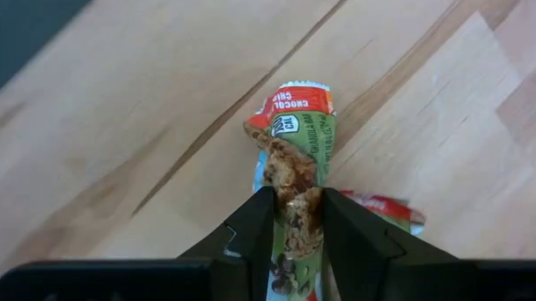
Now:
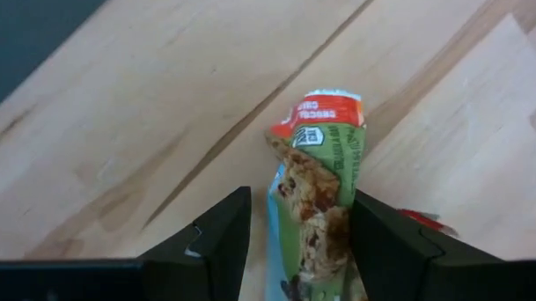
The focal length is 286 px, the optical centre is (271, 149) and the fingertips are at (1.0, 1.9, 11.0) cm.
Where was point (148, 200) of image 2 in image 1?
[135, 190]
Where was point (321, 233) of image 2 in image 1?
[302, 212]
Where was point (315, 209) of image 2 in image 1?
[296, 190]
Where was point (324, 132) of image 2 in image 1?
[299, 120]
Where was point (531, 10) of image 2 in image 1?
[497, 7]
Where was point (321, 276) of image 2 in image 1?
[305, 253]
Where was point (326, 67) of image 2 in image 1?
[304, 62]
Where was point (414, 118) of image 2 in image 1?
[388, 110]
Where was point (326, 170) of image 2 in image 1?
[304, 154]
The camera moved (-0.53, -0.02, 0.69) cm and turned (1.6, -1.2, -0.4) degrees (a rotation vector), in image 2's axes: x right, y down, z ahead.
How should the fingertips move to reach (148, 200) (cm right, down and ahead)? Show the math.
Same point in image 1: (135, 190)
Lens distortion: small
With the camera's turn undone = (135, 190) rotated by (-1.6, 1.2, 0.4) degrees = (141, 197)
Disparity in x = 141 - 148 = -7 px, too small to triangulate
Depth ≈ 10.5 cm
Right of the camera = (x - centre x) × depth / focal length = (148 - 271) × 10.5 / 286 = -4.5 cm
Down from the camera = (y - centre y) × depth / focal length = (200 - 149) × 10.5 / 286 = 1.9 cm
From the fingertips = (right, down, depth) - fingertips = (-4.5, 1.9, 10.5) - (1.0, 1.9, 11.0) = (-5.5, 0.0, -0.5) cm
Between the fingers? no
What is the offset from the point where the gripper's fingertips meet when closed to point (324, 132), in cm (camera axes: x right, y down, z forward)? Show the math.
Same point in image 1: (299, 120)
Lens distortion: small
With the camera's turn undone = (299, 120) rotated by (-1.6, 1.2, 0.4) degrees = (305, 128)
Disparity in x = 305 - 324 = -19 px
Pixels from centre = 305 - 271 = 34 px
Depth = (focal length × move right - pixels from centre × move ahead) / disparity = (286 × (-0.53) - 34 × 0.69) / (-19) = (-151.58 - 23.46) / (-19) = -175.04 / (-19) = 9.2 cm
Right of the camera = (x - centre x) × depth / focal length = (324 - 271) × 9.2 / 286 = 1.7 cm
Down from the camera = (y - centre y) × depth / focal length = (132 - 149) × 9.2 / 286 = -0.5 cm
From the fingertips = (right, down, depth) - fingertips = (1.7, -0.5, 9.2) - (1.0, 1.9, 11.0) = (0.7, -2.4, -1.8) cm
Between the fingers? no
